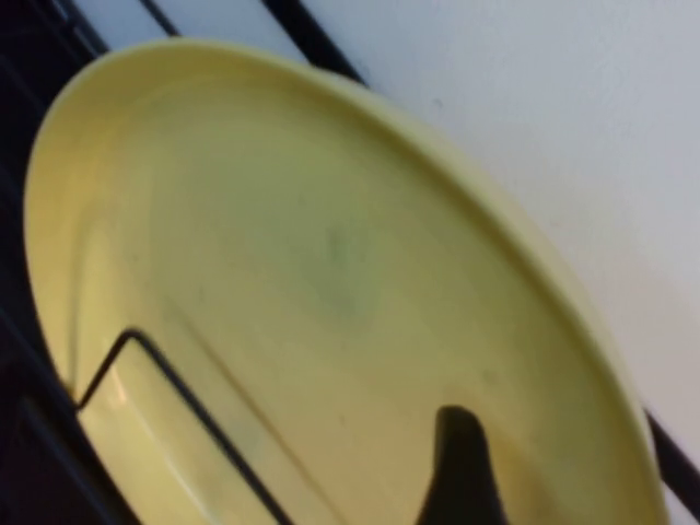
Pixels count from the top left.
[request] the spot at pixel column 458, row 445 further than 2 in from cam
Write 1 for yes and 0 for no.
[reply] 1
